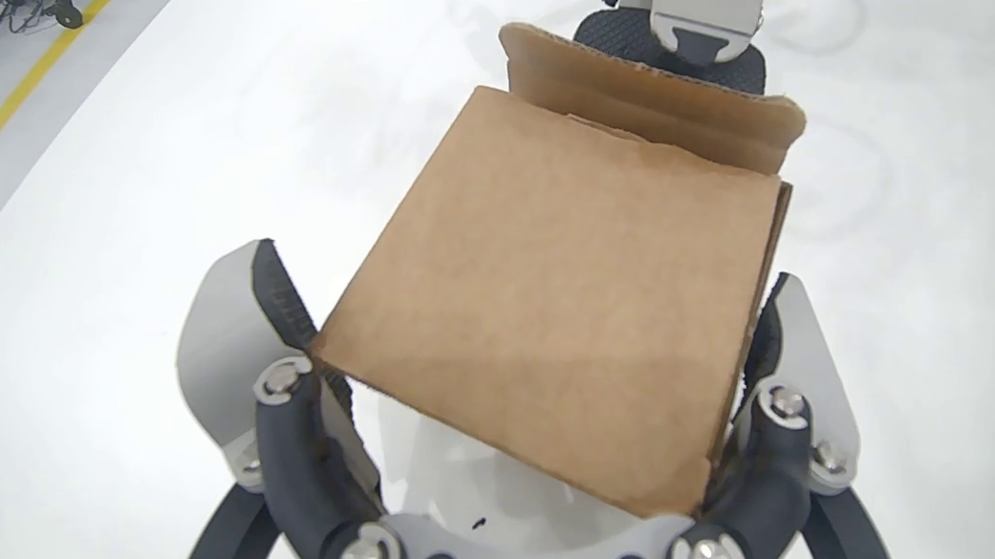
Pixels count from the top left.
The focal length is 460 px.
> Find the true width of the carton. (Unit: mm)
82 millimeters
